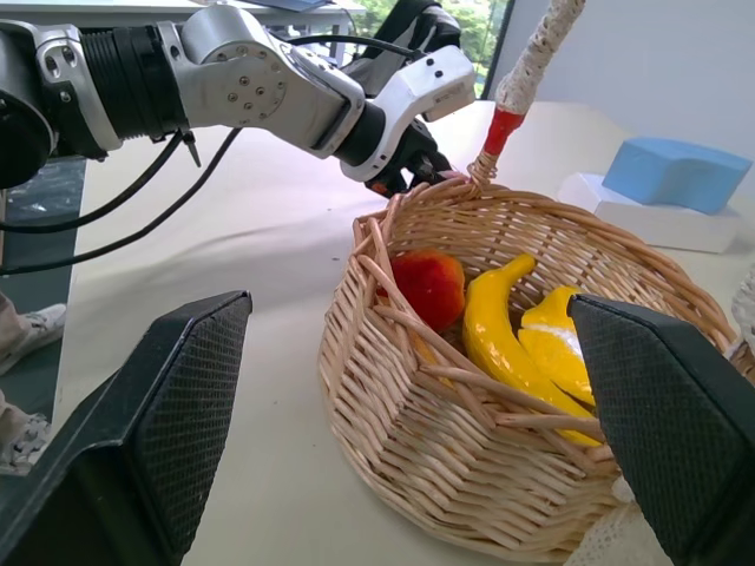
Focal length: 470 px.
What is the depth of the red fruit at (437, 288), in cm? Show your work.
Real span ~ 5.3 cm
Endpoints: (411, 251), (459, 318)
Span in the image = sqrt((459 - 411)**2 + (318 - 251)**2) = 82 px
Depth = focal length * real span / span in the image = 470 * 5.3 / 82 = 30.4 cm
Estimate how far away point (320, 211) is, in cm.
42.3
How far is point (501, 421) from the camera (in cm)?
16.1
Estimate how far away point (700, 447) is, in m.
0.063
